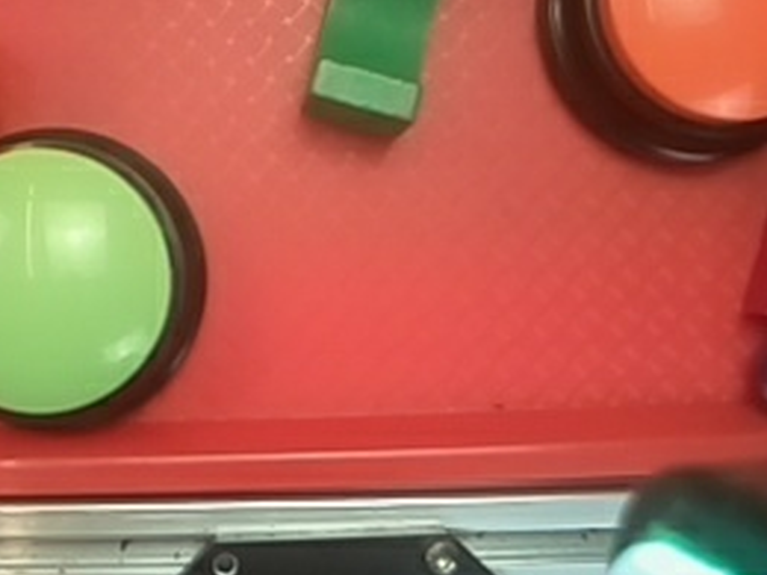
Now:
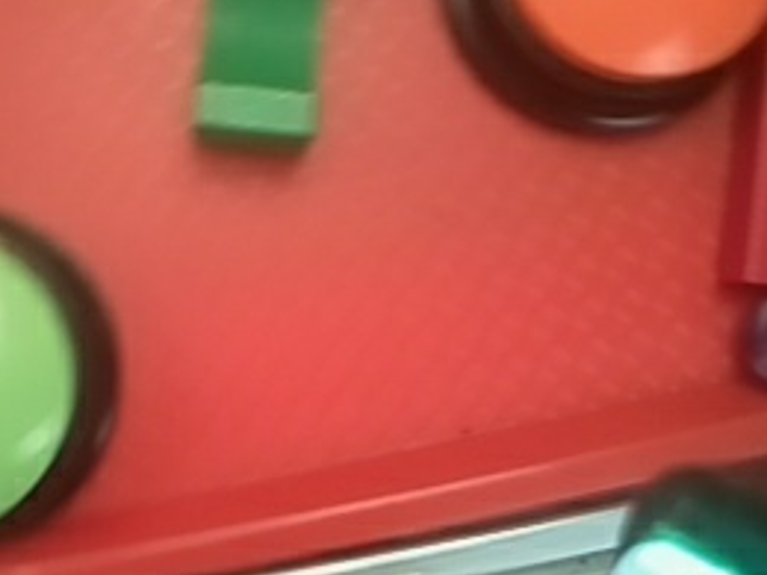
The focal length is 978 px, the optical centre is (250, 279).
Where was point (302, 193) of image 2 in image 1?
[389, 172]
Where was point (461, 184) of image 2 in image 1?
[529, 187]
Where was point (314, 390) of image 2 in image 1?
[369, 347]
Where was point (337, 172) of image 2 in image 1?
[424, 159]
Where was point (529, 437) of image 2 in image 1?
[553, 419]
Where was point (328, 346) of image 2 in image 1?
[389, 310]
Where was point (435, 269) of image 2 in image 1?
[493, 258]
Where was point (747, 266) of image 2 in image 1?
out of view
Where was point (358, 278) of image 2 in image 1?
[424, 255]
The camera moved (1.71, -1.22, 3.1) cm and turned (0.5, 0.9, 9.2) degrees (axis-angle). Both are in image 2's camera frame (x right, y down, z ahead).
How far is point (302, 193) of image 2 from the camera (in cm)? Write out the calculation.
Match in image 1: (389, 172)
Lens distortion: small
Without the rotation = (389, 172) rotated by (-0.5, -0.9, -9.2) degrees = (355, 161)
Shift in x = 355 − 302 = 53 px
Pixels from centre = 355 − 250 = 105 px
Depth = (focal length × move right − pixels from centre × move ahead) / shift = (978 × 1.71 − 105 × 3.1) / 53 = (1672.38 − 325.5) / 53 = 1346.88 / 53 = 25.4 cm
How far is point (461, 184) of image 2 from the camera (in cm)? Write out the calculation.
Match in image 1: (529, 187)
Lens distortion: small
Without the rotation = (529, 187) rotated by (-0.5, -0.9, -9.2) degrees = (495, 154)
Shift in x = 495 − 461 = 34 px
Pixels from centre = 495 − 250 = 245 px
Depth = (focal length × move right − pixels from centre × move ahead) / shift = (978 × 1.71 − 245 × 3.1) / 34 = (1672.38 − 759.5) / 34 = 912.88 / 34 = 26.8 cm
